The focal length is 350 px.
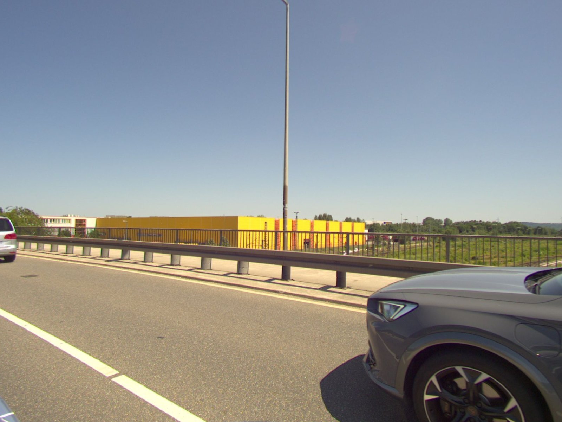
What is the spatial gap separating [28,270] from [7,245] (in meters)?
1.49

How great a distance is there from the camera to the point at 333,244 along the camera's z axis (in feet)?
32.8

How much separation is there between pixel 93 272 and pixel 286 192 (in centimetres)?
621

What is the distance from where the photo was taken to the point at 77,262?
11.6 meters

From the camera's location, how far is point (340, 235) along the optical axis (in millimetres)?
9901

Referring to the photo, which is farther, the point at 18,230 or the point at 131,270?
the point at 18,230

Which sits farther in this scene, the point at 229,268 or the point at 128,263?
the point at 128,263

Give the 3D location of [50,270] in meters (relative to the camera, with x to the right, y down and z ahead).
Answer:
(-6.97, 1.75, 10.17)

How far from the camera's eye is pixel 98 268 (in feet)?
34.7

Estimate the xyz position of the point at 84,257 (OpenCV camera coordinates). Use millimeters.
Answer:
(-7470, 1735, 12848)

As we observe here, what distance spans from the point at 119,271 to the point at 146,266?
2.50ft

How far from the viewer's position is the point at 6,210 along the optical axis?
60717 mm

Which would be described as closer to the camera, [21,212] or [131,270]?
[131,270]

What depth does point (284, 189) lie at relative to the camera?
11.4m

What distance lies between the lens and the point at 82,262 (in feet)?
38.1

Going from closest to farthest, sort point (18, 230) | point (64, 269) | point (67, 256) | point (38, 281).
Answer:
point (38, 281)
point (64, 269)
point (18, 230)
point (67, 256)

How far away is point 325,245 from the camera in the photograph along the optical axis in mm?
10106

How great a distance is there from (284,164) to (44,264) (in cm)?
891

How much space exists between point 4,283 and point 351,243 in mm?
8729

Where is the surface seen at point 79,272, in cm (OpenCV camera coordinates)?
(-580, 173, 976)

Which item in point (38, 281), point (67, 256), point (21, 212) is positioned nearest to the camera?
point (38, 281)

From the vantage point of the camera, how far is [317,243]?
33.5ft

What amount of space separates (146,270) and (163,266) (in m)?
0.70
